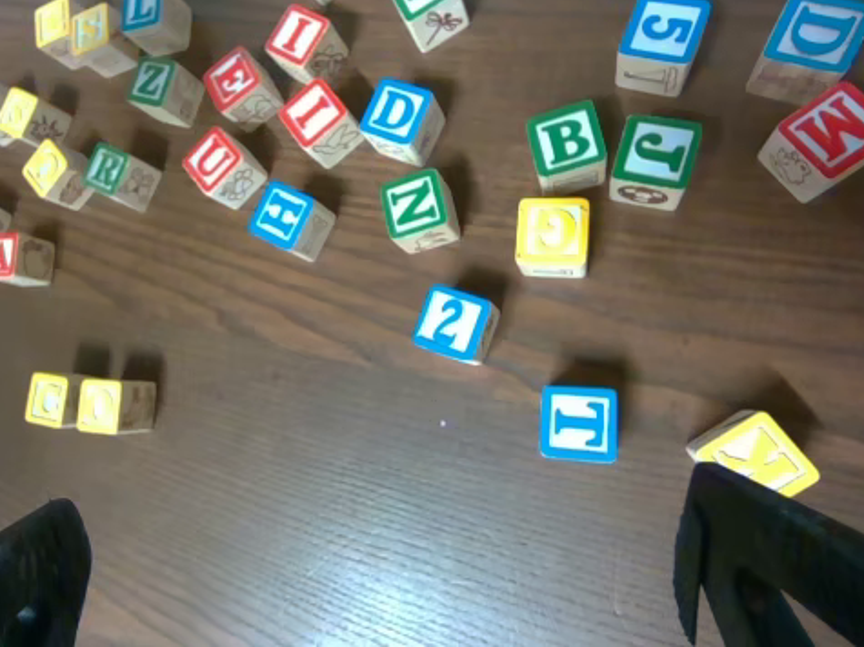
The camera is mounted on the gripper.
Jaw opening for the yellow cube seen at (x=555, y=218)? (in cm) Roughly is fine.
3 cm
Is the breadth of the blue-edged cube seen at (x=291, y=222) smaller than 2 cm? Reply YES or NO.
NO
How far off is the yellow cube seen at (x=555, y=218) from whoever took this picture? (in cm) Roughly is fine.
26 cm
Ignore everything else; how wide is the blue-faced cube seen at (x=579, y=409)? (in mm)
30 mm
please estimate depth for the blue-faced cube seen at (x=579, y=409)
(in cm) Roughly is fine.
25 cm
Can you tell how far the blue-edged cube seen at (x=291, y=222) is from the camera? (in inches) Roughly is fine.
12 in
